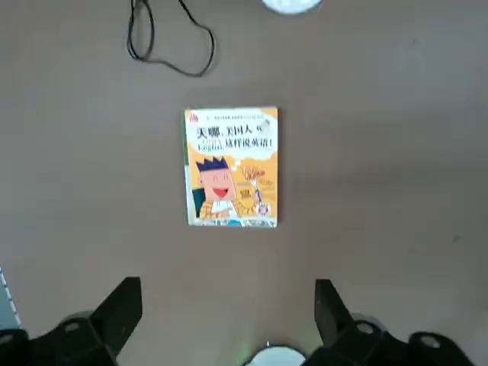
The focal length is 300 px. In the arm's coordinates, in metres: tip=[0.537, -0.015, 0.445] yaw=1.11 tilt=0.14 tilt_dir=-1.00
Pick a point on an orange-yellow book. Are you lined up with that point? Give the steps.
Orange-yellow book: pixel (232, 168)
Going straight down, the gripper lands at: (260, 158)
Offset right in the picture ≈ -0.056 m
Offset up in the picture ≈ -0.021 m
Picture right, in the arm's axes = (cos(yaw), sin(yaw)) = (cos(1.11), sin(1.11)) = (0.445, 0.896)
Picture up, in the arm's axes = (-sin(yaw), cos(yaw)) = (-0.896, 0.445)
Move = offset right × picture right + offset up × picture up = -0.056 × (0.445, 0.896) + (-0.021) × (-0.896, 0.445) = (-0.006, -0.060) m
New position = tip + move = (0.537, -0.015) + (-0.006, -0.060) = (0.531, -0.075) m
Length of the move = √((-0.006)² + (-0.060)²) = 0.060 m
Lined up (within 0.02 m)? 0.060 ≥ 0.02, so no
